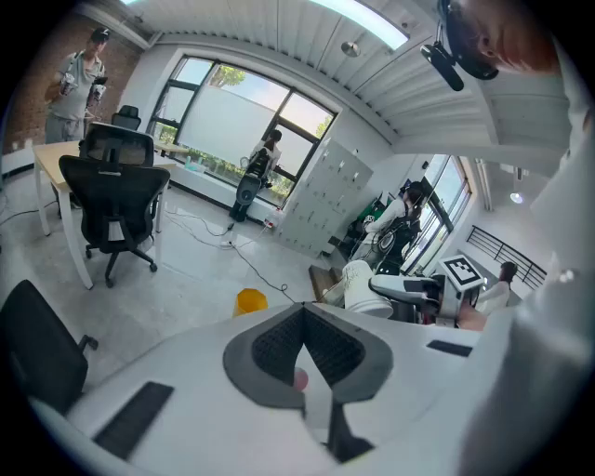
farther-by the surface at 289,236 vs the surface at 261,165 (metres) = 0.5
depth reading for the surface at 271,118 (metres) = 2.2
viewer distance to the surface at 221,172 (metres) = 2.5
